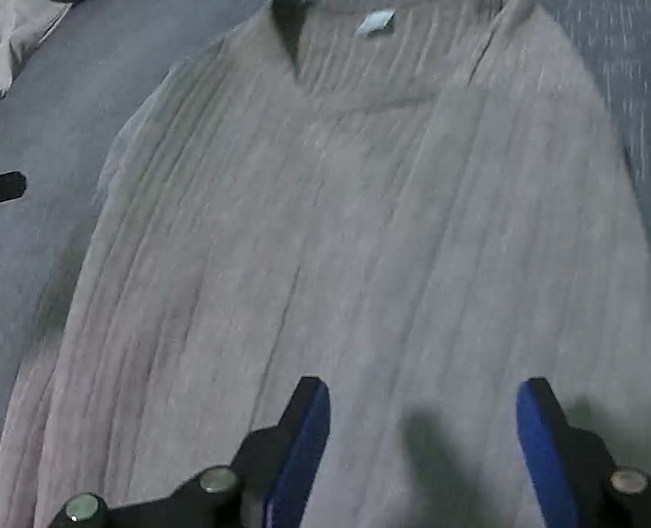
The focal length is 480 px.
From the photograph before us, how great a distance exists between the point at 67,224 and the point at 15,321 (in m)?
0.108

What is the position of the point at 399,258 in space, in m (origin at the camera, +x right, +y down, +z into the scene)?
(0.033, -0.003, 0.211)

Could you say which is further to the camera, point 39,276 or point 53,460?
point 39,276

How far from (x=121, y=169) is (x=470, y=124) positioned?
240 mm

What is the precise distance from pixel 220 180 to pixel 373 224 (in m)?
0.128

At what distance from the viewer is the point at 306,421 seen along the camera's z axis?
10.4 cm

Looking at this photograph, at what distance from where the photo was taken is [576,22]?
25.0 cm

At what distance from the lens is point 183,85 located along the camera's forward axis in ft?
1.161

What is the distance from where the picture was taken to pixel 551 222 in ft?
0.588

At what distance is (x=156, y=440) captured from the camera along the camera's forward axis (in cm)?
24.1

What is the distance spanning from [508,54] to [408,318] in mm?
165

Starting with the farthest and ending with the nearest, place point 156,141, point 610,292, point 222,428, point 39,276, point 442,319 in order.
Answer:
point 39,276 → point 156,141 → point 222,428 → point 442,319 → point 610,292

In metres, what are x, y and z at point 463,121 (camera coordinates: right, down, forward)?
(0.068, -0.073, 0.225)

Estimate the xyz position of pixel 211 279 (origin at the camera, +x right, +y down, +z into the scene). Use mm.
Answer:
(-67, 9, 275)

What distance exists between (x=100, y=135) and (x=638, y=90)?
1.637 feet

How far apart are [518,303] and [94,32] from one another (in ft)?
2.781

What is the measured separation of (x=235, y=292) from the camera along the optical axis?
0.263 metres

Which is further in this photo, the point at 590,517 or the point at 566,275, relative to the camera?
the point at 566,275

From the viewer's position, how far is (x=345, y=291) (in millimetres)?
229

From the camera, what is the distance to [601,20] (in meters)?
0.242

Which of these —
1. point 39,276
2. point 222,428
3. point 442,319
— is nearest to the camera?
point 442,319

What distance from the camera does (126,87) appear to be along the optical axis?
50.0cm

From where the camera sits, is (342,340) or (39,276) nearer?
(342,340)
